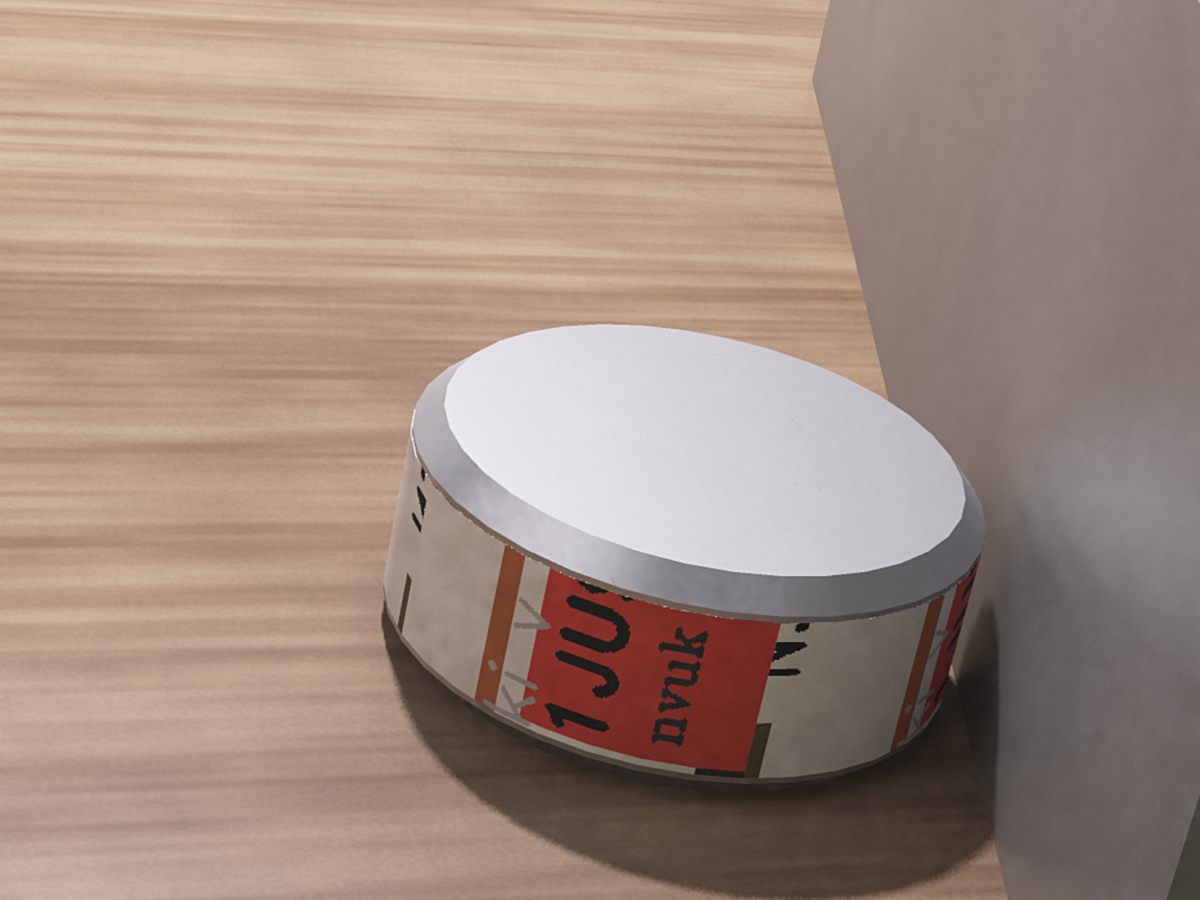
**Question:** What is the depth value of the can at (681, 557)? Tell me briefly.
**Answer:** Around 44.9 centimeters.

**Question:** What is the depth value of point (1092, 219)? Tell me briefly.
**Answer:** Around 46.6 centimeters.

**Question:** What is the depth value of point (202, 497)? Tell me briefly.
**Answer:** Around 51.3 centimeters.

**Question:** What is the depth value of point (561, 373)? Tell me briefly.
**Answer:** Around 49.4 centimeters.

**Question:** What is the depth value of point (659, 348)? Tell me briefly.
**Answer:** Around 50.8 centimeters.

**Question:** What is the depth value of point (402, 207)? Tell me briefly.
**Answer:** Around 63.0 centimeters.

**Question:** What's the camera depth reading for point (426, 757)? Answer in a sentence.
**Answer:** It's roughly 45.8 centimeters from the lens.

